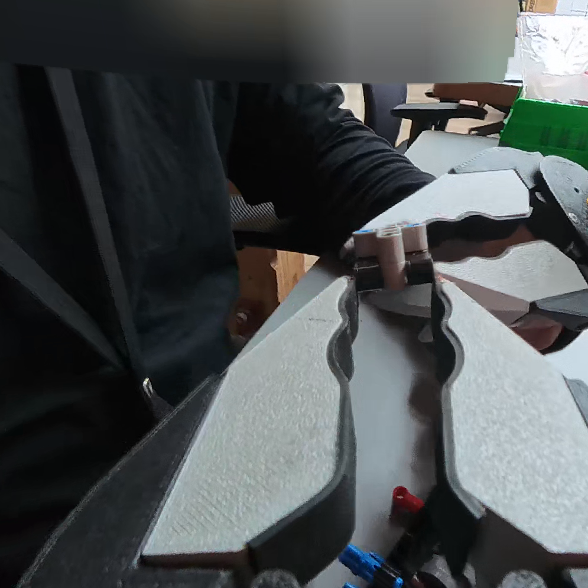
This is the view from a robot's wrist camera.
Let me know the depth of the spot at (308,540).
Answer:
67 millimetres
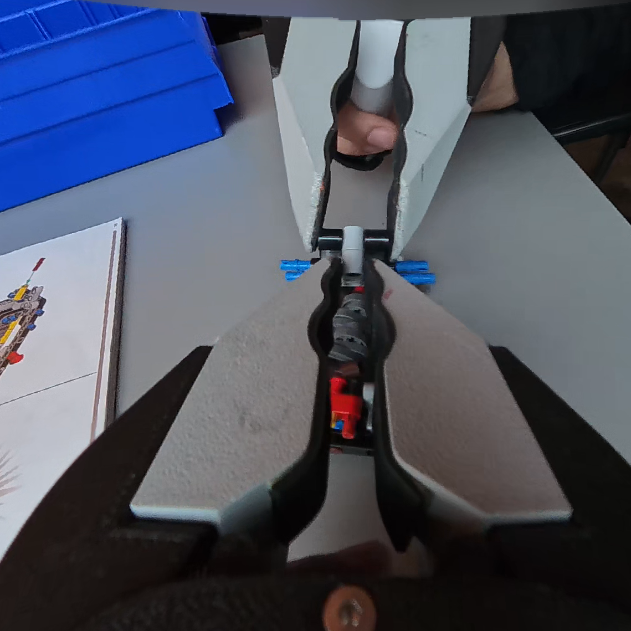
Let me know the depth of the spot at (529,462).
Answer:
69 millimetres
